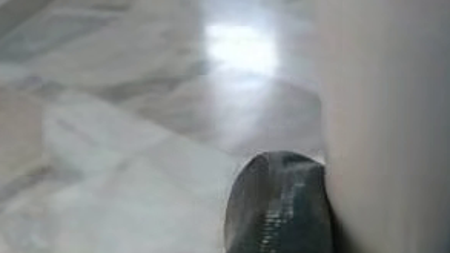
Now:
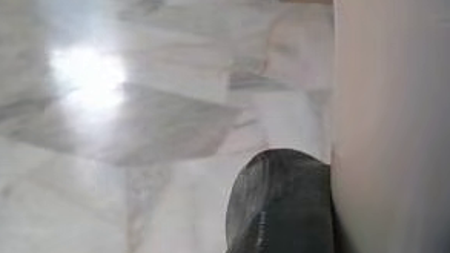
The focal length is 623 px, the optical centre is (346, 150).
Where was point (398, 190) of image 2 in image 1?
moved
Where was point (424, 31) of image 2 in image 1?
moved
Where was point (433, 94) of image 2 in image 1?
moved
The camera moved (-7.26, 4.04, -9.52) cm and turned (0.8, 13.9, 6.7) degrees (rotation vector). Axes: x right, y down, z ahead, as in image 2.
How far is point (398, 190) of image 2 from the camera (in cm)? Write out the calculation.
Same point in image 1: it moved, so can't triangulate
Depth: about 7.5 cm
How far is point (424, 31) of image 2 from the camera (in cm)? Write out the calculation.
Same point in image 1: it moved, so can't triangulate
Depth: about 6.3 cm
